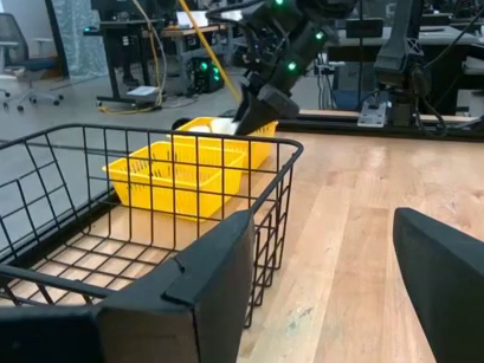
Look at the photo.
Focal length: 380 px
> What is the projected distance from the fingertips to the yellow basket near 219,179 along the approach direction? In mm, please.
Roughly 350 mm
> How far across, left or right, is the yellow basket near 219,179 from the jaws? In mm, please.
100 mm left
